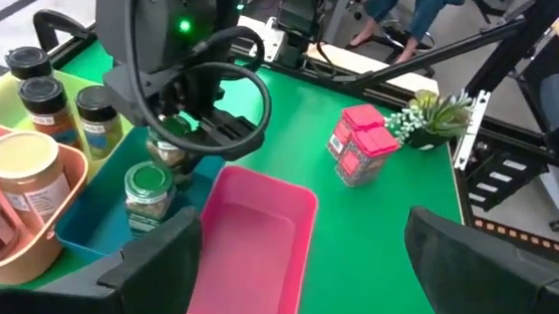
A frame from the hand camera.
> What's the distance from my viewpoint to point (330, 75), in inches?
27 inches.
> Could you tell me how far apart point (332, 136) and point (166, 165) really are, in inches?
12 inches.
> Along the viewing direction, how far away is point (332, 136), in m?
0.55 meters.
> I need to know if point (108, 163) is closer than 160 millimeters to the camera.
Nope.
